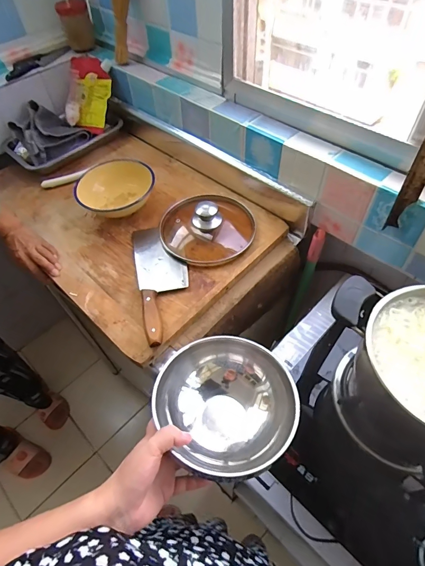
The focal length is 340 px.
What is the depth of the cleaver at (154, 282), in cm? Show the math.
Endpoints: (142, 229), (160, 344)
Physical size ≈ 22.9 cm
Size in the image = √((160 - 142)² + (344 - 229)²) = 116 px
Distance = focal length · physical size / size in the image = 340 · 22.9 / 116 = 67.1 cm
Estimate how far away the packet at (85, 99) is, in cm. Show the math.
Endpoints: (93, 56), (86, 129)
Physical size ≈ 19.9 cm
Size in the image = √((93 - 86)² + (129 - 56)²) = 73 px
Distance = focal length · physical size / size in the image = 340 · 19.9 / 73 = 92.7 cm
